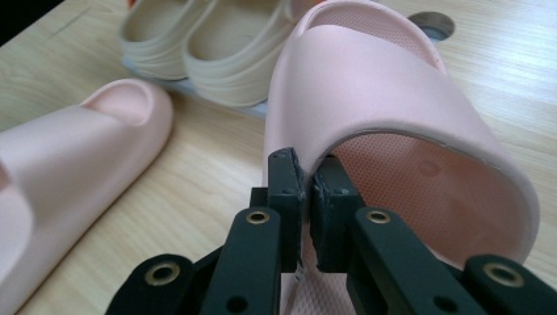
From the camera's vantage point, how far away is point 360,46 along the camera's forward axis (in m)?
0.141

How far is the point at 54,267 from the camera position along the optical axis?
0.228 m

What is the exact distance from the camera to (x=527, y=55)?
250 millimetres

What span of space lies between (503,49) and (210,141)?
28.3 cm

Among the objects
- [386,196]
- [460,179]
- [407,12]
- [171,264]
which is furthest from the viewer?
[407,12]

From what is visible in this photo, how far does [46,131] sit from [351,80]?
0.714ft

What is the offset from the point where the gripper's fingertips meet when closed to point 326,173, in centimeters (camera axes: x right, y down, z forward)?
(0.6, -0.3, -2.5)

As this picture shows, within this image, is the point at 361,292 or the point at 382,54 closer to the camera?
the point at 361,292

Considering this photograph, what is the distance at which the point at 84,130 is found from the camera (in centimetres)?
21.7

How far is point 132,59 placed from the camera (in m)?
0.281

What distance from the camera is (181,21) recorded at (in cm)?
26.6

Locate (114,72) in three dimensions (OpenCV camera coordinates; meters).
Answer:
(-0.200, -0.105, 0.350)

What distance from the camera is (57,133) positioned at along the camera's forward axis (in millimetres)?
208

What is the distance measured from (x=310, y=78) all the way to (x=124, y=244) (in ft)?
0.666

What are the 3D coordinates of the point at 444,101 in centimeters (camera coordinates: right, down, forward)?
(5.8, -2.0, 9.9)

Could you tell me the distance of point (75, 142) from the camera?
0.698 feet

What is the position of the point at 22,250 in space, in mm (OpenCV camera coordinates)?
(-183, 66, 204)

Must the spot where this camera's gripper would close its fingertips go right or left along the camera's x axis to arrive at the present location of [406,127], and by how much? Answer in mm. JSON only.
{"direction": "right", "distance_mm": 30}

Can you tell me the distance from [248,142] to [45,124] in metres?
0.155

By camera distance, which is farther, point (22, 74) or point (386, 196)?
point (22, 74)

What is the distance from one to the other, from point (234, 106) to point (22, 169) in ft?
0.512

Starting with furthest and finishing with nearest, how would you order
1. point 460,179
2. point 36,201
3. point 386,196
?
point 36,201, point 386,196, point 460,179

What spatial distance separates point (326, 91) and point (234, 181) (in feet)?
0.491

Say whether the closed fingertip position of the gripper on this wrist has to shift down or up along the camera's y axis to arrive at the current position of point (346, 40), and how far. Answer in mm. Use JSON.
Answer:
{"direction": "up", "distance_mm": 71}

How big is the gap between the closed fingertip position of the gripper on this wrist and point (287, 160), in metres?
0.020

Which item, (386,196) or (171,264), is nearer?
(171,264)

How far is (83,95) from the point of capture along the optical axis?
340 mm
